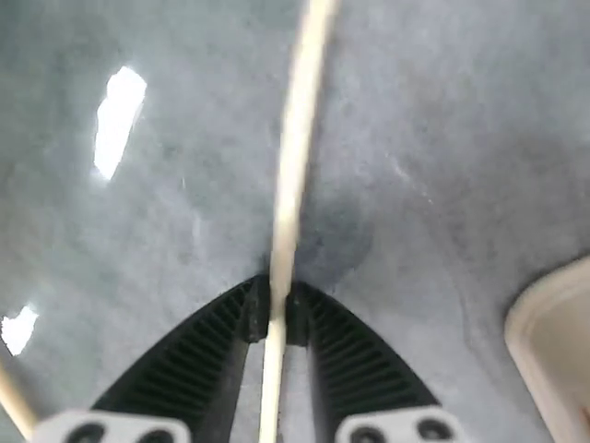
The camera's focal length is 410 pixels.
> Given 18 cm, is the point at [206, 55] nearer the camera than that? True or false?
True
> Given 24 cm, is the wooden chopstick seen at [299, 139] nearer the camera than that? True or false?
True
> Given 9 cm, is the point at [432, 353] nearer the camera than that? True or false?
False
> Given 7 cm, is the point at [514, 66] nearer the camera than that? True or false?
False
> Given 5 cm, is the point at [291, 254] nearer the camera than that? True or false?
False
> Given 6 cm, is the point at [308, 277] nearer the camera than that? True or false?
False
